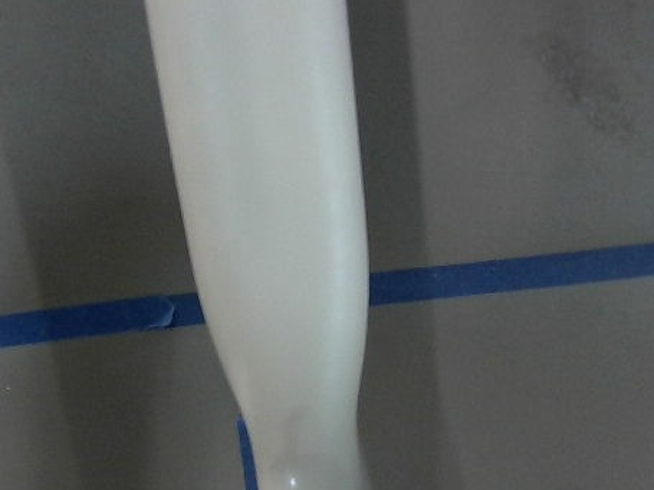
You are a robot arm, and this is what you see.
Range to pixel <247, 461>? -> 20.4 cm
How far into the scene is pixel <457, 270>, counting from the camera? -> 19.7 cm
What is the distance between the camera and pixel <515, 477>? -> 21.0 cm
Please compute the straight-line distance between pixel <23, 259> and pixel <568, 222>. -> 15.7 cm
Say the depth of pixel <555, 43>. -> 18.6 cm
